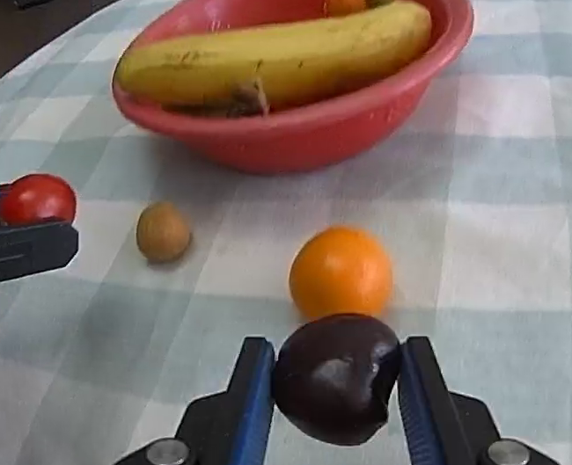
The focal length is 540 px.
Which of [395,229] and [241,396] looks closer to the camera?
[241,396]

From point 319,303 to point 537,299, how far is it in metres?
0.082

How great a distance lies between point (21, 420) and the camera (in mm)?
208

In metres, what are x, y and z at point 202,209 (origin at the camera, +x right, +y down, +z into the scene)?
(-0.041, -0.011, 0.266)

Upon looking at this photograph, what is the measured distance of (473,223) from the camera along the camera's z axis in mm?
217

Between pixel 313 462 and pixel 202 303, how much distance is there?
87mm

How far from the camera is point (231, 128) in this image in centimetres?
20.8

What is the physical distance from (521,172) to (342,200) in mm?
84

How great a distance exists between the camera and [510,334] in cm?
18.0

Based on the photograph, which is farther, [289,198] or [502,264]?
[289,198]

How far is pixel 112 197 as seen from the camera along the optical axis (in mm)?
294

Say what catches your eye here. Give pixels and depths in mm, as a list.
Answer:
- dark plum (332, 376): 106 mm

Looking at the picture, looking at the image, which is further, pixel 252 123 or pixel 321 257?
pixel 252 123

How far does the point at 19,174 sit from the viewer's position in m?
0.338

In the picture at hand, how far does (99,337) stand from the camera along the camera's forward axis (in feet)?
0.754

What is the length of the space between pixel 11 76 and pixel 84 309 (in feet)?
1.117

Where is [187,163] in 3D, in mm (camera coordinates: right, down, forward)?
(-55, -38, 295)

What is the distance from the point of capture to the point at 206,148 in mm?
242
